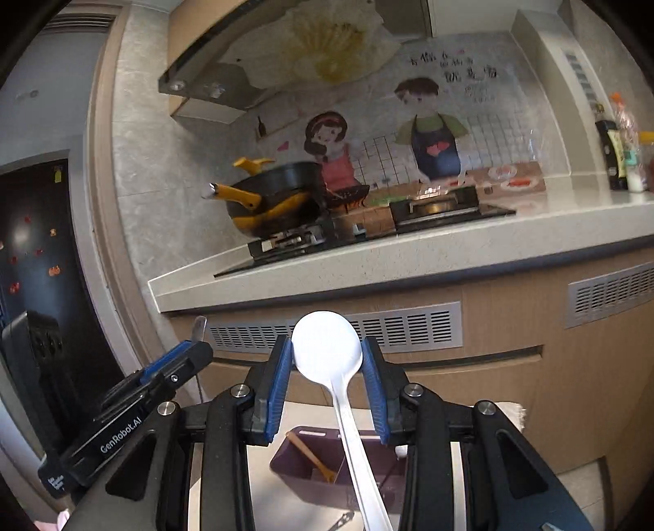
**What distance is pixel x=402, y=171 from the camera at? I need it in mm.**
Around 811 millimetres.

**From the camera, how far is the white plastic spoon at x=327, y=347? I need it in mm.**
Around 126 millimetres.

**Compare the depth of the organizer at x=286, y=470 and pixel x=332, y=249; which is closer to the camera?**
The organizer at x=286, y=470.

